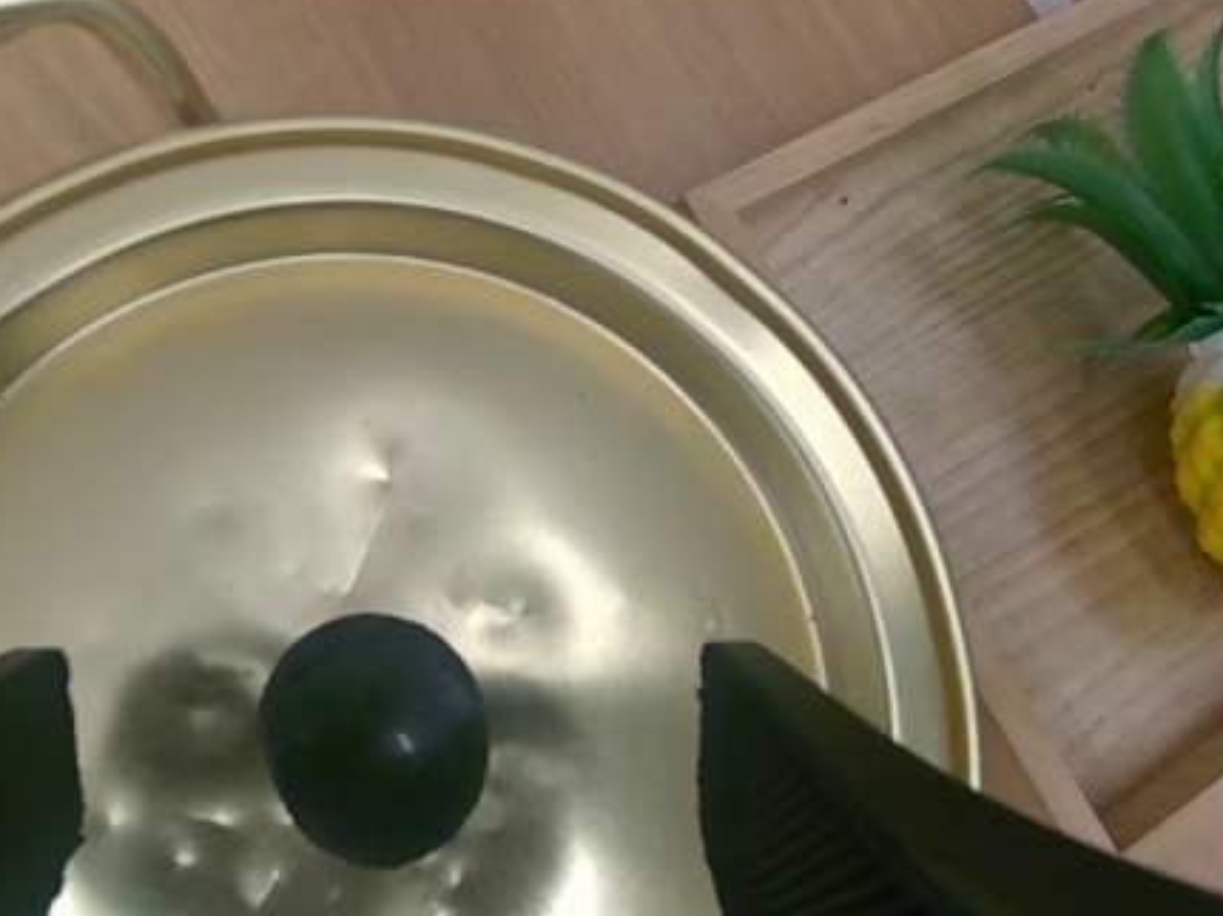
Prompt: If the gripper ignored the item closer to the image's top edge, which of the black knob or the lid would it pick?
[A] the black knob [B] the lid
Response: [A]

Prompt: Which thirds line would the lid have to cross the centre of the frame to reach: left or right?
[A] right [B] left
Response: [A]

Prompt: After a horizontal flip of this frame, like a selfie preview, where would the lid appear: left or right?
[A] right [B] left
Response: [A]

